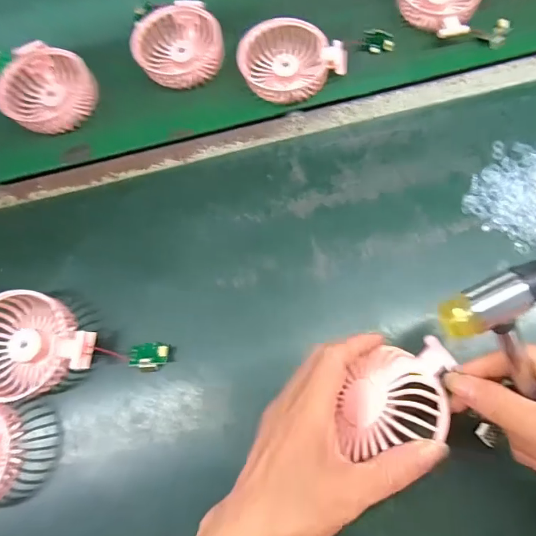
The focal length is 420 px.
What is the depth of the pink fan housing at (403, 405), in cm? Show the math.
Endpoints: (381, 344), (381, 453)
Actual size ≈ 7.1 cm
Apparent size = 453 − 344 = 109 px
Depth = focal length × actual size / apparent size = 420 × 7.1 / 109 = 27.4 cm
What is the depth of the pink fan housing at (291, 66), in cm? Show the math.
Endpoints: (236, 60), (347, 60)
Actual size ≈ 11.6 cm
Apparent size = 347 − 236 = 111 px
Depth = focal length × actual size / apparent size = 420 × 11.6 / 111 = 43.9 cm
